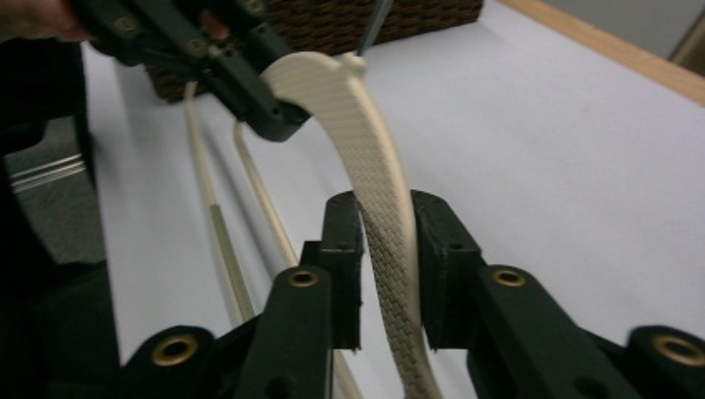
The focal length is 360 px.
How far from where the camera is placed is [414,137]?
0.304m

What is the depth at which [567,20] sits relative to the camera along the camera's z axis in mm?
479

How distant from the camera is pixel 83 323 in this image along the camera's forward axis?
304 millimetres

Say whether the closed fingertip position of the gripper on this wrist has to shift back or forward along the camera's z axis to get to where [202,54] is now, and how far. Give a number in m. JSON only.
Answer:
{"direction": "forward", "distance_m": 0.019}

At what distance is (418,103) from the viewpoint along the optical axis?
1.095ft

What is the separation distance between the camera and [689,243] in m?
0.235

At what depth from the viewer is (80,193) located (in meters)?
1.235

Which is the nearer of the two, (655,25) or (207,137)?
(207,137)

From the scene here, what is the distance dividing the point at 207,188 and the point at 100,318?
160 mm

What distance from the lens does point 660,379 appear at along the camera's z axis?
5.0 centimetres

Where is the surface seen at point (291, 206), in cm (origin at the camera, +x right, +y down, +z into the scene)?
(-4.2, 0.6, 25.7)

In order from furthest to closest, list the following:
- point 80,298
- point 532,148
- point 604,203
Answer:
point 80,298
point 532,148
point 604,203

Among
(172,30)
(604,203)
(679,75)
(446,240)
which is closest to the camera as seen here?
(446,240)

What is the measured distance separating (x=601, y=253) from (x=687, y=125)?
0.182 metres

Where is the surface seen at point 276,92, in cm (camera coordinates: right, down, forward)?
(-3.1, -4.4, 14.8)

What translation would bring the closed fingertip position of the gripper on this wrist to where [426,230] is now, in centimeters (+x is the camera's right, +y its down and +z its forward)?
(0.8, 0.0, -3.2)

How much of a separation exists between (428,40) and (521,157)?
196 millimetres

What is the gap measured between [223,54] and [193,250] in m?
0.145

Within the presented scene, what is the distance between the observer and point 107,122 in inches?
12.59

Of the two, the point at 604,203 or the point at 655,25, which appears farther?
the point at 655,25

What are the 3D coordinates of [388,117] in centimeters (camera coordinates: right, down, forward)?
(3.3, -7.3, 32.2)

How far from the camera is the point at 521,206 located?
256 mm

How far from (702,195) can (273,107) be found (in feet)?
1.021

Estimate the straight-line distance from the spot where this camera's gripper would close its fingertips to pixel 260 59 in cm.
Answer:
8.8

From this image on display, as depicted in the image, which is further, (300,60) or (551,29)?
(551,29)

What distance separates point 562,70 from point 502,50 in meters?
0.065

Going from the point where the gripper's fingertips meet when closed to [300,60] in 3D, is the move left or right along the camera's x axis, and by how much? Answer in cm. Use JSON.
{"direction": "left", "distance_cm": 2.7}
